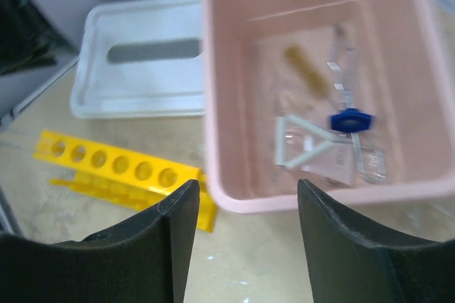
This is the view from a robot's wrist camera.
does the gripper need to shift left to line up with the pink tub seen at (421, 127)
Return JSON.
Answer: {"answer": false}
How far should the end effector advance along its axis to be level with the pink tub (cm)? No need to be exact. Return JSON.
Answer: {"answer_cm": 12}
